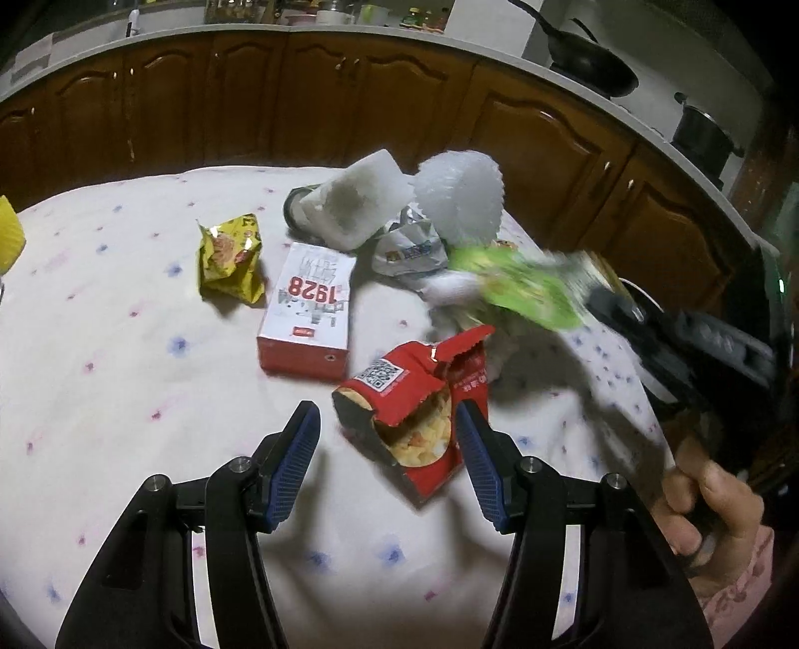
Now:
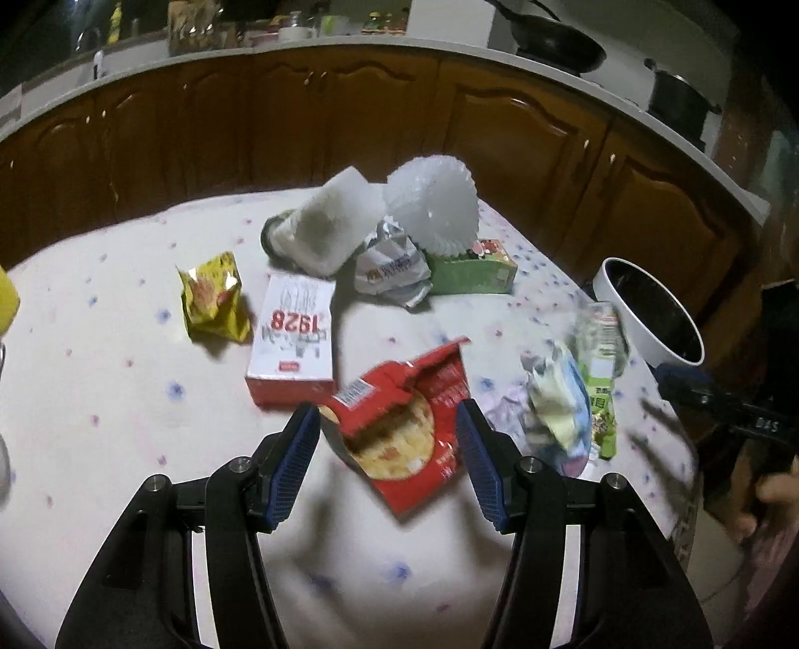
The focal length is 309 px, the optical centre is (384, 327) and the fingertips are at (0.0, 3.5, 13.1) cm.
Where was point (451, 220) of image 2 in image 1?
[476, 214]
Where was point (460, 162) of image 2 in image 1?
[493, 162]
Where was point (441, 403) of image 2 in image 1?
[460, 388]
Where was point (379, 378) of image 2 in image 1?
[405, 359]
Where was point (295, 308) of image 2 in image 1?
[314, 277]
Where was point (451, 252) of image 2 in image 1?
[470, 247]
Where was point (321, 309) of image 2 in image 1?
[340, 282]
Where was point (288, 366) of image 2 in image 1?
[303, 331]
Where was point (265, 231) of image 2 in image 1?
[289, 201]
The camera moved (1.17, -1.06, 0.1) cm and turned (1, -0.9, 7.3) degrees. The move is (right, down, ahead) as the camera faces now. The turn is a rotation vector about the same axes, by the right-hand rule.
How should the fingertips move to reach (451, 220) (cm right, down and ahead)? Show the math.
In image 1: (476, 214)
Lens distortion: too large to triangulate
Depth by eye ≈ 22.2 cm
Right of the camera ≈ 5.1 cm
Down from the camera ≈ -8.2 cm
From the fingertips = (right, down, depth) - fingertips = (5.1, -8.2, 22.2) - (0.0, 3.5, 13.1) = (5.1, -11.7, 9.1) cm
Between the fingers? no
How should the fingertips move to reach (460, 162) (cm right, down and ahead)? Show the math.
In image 1: (493, 162)
Lens distortion: too large to triangulate
Depth by eye ≈ 20.4 cm
Right of the camera ≈ 5.7 cm
Down from the camera ≈ -12.5 cm
From the fingertips = (right, down, depth) - fingertips = (5.7, -12.5, 20.4) - (0.0, 3.5, 13.1) = (5.7, -16.0, 7.3) cm
Between the fingers? no
